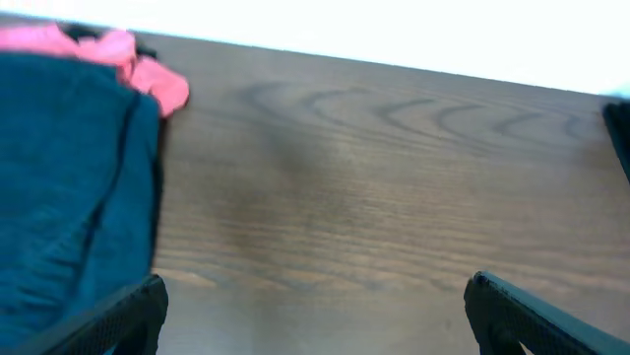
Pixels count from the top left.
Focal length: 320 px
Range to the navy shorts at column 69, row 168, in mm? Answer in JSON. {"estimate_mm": 312}
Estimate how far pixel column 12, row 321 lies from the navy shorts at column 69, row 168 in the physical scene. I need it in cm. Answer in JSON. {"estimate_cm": 14}
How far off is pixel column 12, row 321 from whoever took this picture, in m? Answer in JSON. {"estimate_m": 0.26}
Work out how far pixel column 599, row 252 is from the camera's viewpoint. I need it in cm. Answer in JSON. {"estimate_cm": 44}
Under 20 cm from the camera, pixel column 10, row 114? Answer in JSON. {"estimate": false}
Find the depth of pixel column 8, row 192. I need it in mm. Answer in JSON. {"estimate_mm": 291}
